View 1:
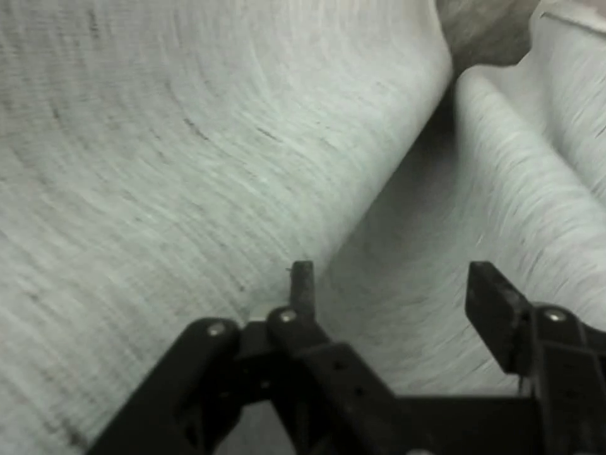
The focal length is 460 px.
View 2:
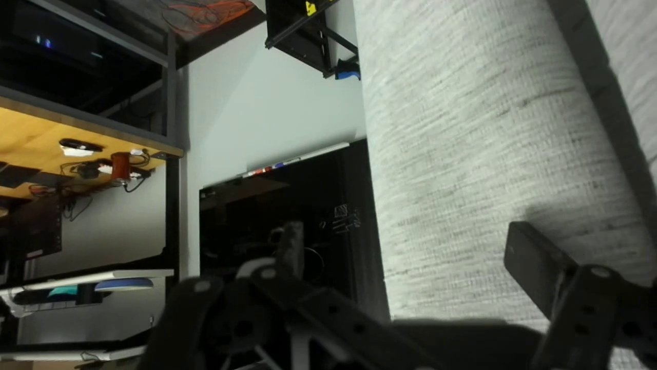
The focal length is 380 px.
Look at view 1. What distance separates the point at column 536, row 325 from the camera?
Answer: 4.7 in.
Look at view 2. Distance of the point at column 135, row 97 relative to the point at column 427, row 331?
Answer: 117.2 in.
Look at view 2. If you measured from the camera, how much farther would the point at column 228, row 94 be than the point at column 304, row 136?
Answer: 15.4 in.
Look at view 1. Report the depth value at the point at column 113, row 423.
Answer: 3.4 in.
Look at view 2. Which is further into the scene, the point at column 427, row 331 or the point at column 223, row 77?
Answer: The point at column 223, row 77.
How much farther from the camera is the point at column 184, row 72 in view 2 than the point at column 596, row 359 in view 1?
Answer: 95.9 in.
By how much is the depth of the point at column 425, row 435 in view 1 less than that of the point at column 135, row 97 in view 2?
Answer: 101.2 in.
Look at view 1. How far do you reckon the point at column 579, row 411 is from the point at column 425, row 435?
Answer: 1.2 in.
